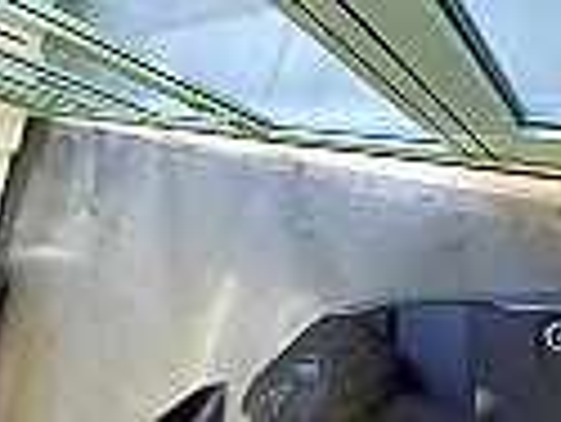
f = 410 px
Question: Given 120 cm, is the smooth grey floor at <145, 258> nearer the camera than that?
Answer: no

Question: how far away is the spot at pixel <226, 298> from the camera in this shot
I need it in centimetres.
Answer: about 172.7 cm

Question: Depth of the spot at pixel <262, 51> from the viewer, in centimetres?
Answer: about 189.7 cm

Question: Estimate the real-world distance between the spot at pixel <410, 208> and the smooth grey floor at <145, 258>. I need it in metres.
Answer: about 1.473 m

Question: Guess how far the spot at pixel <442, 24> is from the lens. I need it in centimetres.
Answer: about 53.9 cm

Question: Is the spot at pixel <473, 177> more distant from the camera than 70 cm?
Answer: yes

